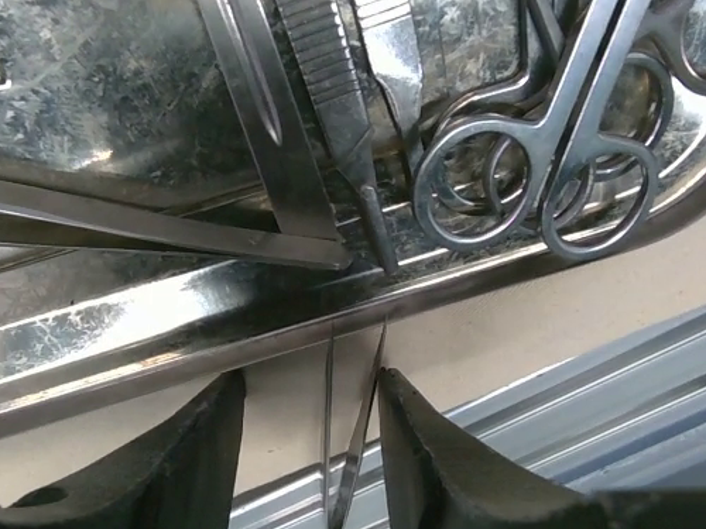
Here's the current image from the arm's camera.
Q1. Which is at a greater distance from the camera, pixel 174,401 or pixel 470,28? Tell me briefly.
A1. Pixel 174,401 is further away.

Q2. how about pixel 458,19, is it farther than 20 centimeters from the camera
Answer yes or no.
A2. no

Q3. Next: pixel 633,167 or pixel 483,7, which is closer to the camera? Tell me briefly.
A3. Pixel 483,7, I think.

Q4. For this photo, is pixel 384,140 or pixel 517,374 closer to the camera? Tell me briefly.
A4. Pixel 384,140 sits closer.

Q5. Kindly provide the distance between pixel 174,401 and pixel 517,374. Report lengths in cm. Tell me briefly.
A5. About 9.8 centimeters apart.

